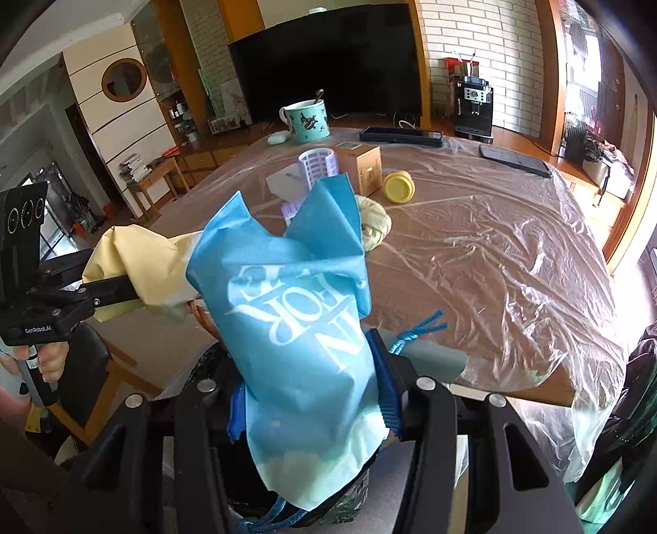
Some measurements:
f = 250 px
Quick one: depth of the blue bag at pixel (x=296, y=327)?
81 millimeters
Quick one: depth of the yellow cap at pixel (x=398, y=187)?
264 millimeters
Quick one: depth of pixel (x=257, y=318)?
77 millimeters
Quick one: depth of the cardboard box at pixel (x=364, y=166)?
268 millimeters
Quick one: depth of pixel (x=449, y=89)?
1153 millimeters
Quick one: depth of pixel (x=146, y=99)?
1781 millimeters
